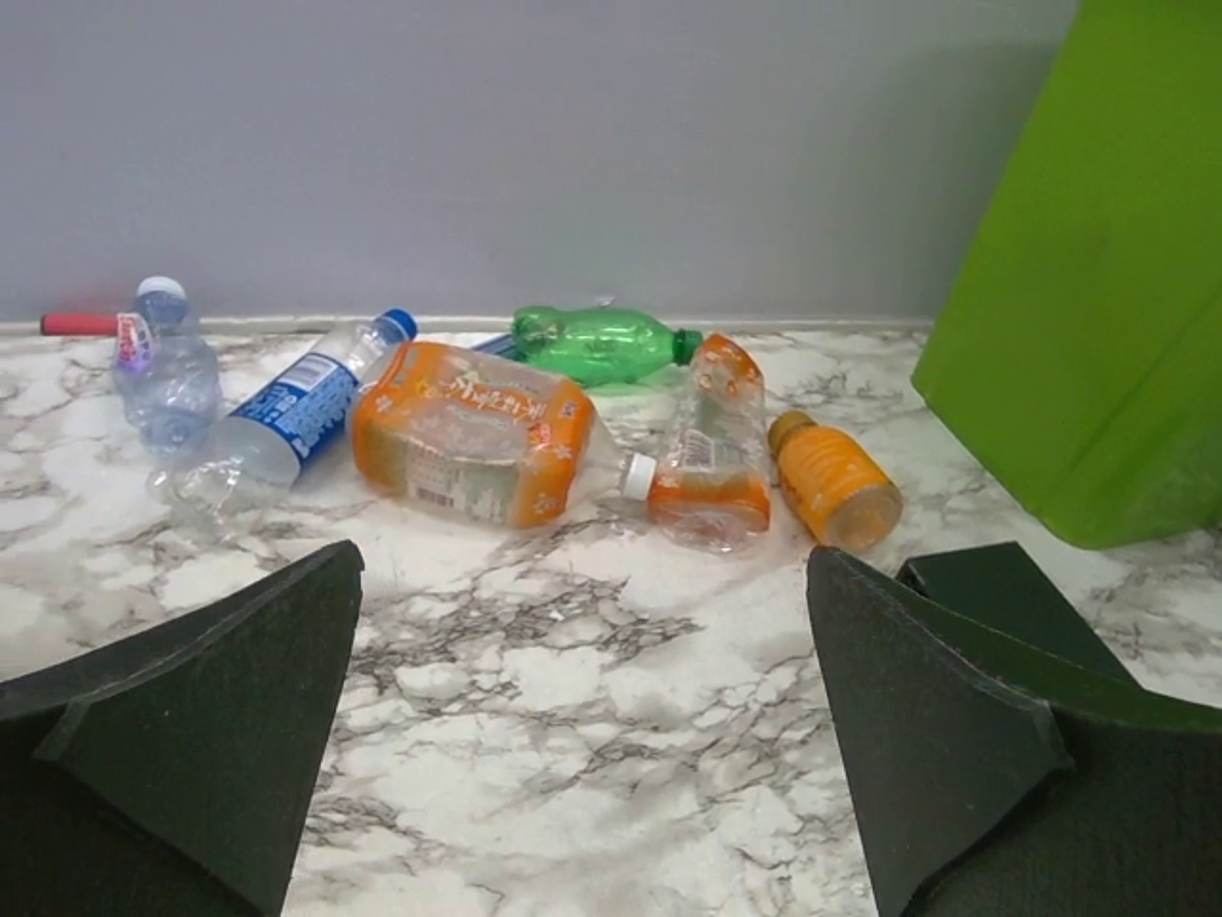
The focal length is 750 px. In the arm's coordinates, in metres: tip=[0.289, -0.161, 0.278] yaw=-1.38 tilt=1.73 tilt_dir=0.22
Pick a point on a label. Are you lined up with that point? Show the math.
Label: pixel (302, 402)
Spot straight below the gripper: below the image
Offset right in the image ≈ -0.163 m
Offset up in the image ≈ 0.290 m
Image right, in the arm's axes = (cos(yaw), sin(yaw)) = (cos(-1.38), sin(-1.38)) = (0.190, -0.982)
Image up, in the arm's axes = (-sin(yaw), cos(yaw)) = (0.982, 0.190)
Move = offset right * image right + offset up * image up = -0.163 * (0.190, -0.982) + 0.290 * (0.982, 0.190) = (0.254, 0.215) m
New position = tip + move = (0.289, -0.161) + (0.254, 0.215) = (0.543, 0.054) m
Distance to move = sqrt(0.254^2 + 0.215^2) = 0.333 m
Lined up (within 0.02 m)? 0.333 >= 0.02, so no
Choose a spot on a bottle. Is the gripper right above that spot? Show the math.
Bottle: pixel (833, 486)
Spot straight below the gripper: below the image
Offset right in the image ≈ 0.190 m
Offset up in the image ≈ 0.273 m
Image right, in the arm's axes = (cos(yaw), sin(yaw)) = (cos(-1.38), sin(-1.38)) = (0.190, -0.982)
Image up, in the arm's axes = (-sin(yaw), cos(yaw)) = (0.982, 0.190)
Move = offset right * image right + offset up * image up = 0.190 * (0.190, -0.982) + 0.273 * (0.982, 0.190) = (0.304, -0.135) m
New position = tip + move = (0.289, -0.161) + (0.304, -0.135) = (0.593, -0.296) m
Distance to move = sqrt(0.304^2 + (-0.135)^2) = 0.333 m
Lined up (within 0.02 m)? 0.333 >= 0.02, so no
